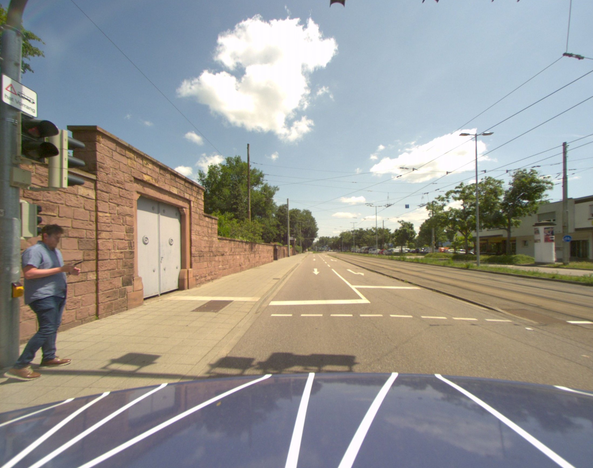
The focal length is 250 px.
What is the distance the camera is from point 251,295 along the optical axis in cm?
847

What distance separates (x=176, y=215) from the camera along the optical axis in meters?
8.75

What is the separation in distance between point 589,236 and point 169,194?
133 feet

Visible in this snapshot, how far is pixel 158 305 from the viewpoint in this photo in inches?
281

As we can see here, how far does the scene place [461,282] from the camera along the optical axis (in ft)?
37.9

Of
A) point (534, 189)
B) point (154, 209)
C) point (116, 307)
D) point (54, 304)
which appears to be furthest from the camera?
point (534, 189)

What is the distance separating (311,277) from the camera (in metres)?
14.2

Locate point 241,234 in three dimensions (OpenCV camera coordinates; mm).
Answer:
(-4041, 98, 18774)

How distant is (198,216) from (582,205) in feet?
123

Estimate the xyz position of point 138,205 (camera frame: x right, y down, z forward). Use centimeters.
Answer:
(-423, -75, 699)

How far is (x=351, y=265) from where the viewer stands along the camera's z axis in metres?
25.3

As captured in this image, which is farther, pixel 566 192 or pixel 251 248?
pixel 566 192

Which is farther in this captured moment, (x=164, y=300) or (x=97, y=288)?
(x=164, y=300)

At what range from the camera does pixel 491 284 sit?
1084 cm

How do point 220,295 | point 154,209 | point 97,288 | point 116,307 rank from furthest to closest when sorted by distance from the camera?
point 220,295 > point 154,209 > point 116,307 > point 97,288

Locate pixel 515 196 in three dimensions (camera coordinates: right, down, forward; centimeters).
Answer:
(2460, -421, 2626)

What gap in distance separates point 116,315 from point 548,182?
3282cm

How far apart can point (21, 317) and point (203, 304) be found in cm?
451

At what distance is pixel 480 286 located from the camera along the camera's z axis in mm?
10368

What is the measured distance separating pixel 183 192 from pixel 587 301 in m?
13.5

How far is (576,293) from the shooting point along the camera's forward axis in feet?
27.5

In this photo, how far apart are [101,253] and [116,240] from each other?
0.49 m

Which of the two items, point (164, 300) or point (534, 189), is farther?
point (534, 189)
